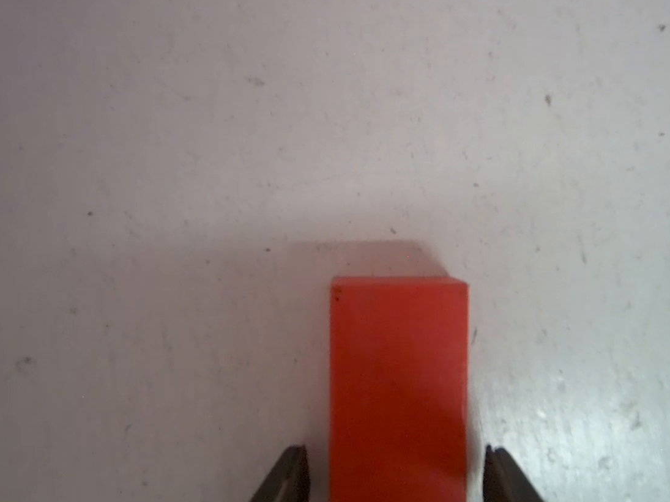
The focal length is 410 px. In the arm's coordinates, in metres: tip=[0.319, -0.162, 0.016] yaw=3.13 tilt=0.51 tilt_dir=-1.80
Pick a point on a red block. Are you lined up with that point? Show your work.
Red block: pixel (397, 387)
Where the gripper would land: (392, 472)
Error right in the image: about 0.000 m
Error up in the image: about 0.022 m
Image right, in the arm's axes = (cos(yaw), sin(yaw)) = (cos(3.13), sin(3.13)) = (-1.000, 0.012)
Image up, in the arm's axes = (-sin(yaw), cos(yaw)) = (-0.012, -1.000)
Move = error right * image right + error up * image up = 0.000 * (-1.000, 0.012) + 0.022 * (-0.012, -1.000) = (0.000, -0.022) m
New position = tip + move = (0.319, -0.162) + (0.000, -0.022) = (0.319, -0.184) m
Length of the move = sqrt(0.000^2 + (-0.022)^2) = 0.022 m
Lined up (within 0.02 m)? 0.022 >= 0.02, so no
